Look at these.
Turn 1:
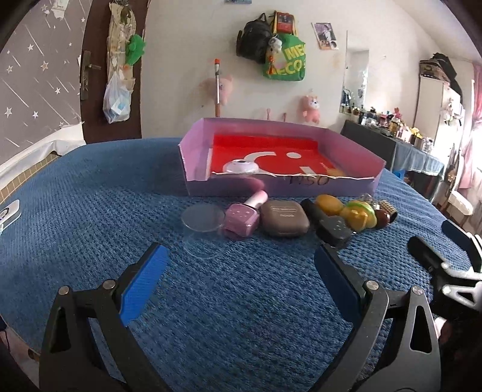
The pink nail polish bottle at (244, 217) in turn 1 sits 17.6 cm from the camera.
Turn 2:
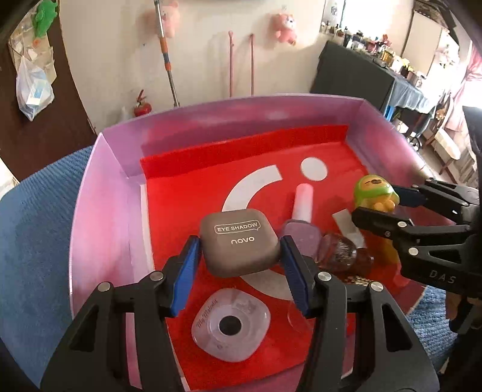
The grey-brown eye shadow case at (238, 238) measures 4.6 cm across.
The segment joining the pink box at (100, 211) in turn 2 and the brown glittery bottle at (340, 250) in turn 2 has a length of 18.3 cm.
